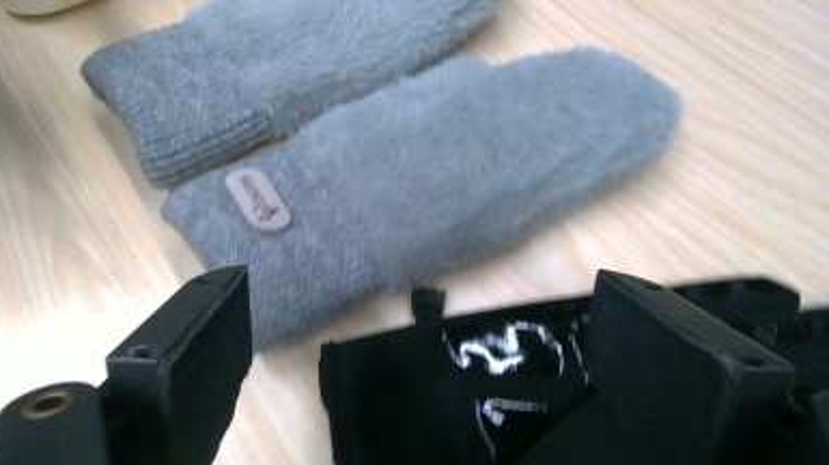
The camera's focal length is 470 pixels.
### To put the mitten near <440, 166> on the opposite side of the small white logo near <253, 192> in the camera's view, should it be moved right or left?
Left.

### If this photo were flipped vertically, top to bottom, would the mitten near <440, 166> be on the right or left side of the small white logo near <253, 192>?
Right.

